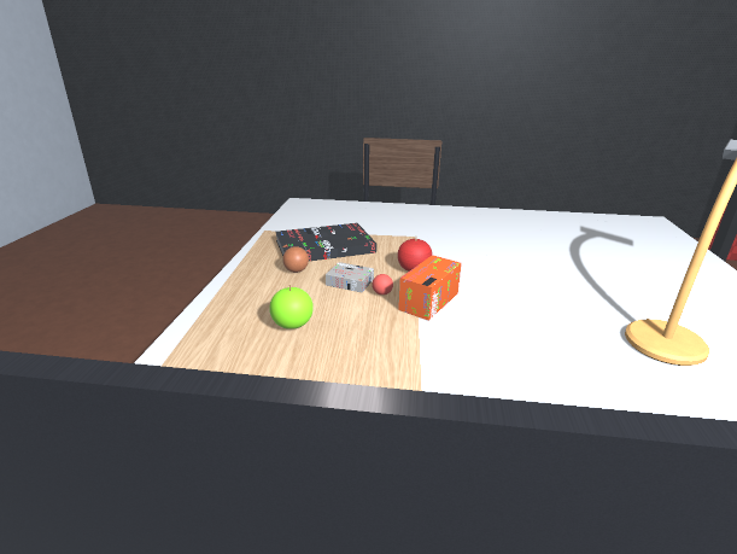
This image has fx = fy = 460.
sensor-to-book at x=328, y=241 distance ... 1106mm
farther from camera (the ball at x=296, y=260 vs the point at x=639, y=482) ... the ball at x=296, y=260
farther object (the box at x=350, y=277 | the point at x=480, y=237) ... the point at x=480, y=237
